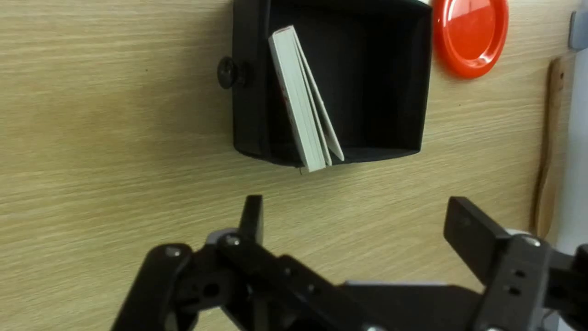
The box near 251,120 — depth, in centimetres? 26.0 cm
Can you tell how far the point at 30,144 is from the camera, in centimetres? 23.0 cm
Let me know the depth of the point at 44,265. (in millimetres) 246 mm
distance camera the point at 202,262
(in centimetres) 11.1 cm
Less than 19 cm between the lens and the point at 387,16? no
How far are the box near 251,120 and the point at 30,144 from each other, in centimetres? 15.1 cm
